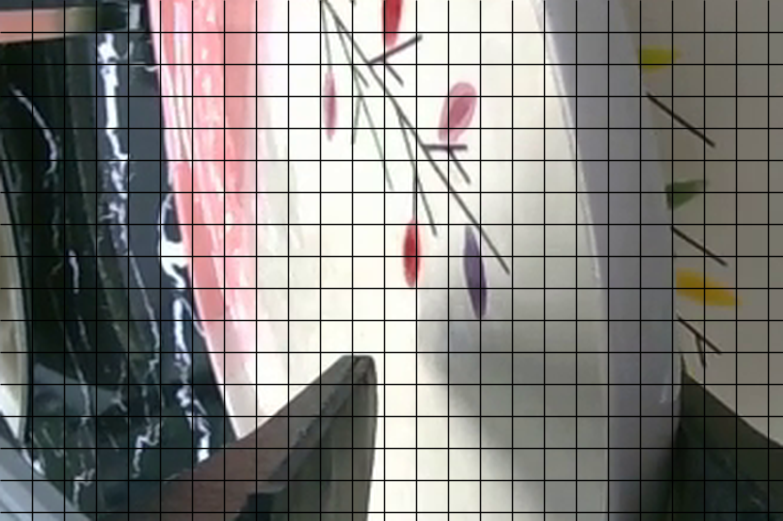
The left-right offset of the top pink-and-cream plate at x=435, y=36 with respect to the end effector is 1.0cm left.
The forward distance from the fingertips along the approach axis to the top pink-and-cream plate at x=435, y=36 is 3.7cm.
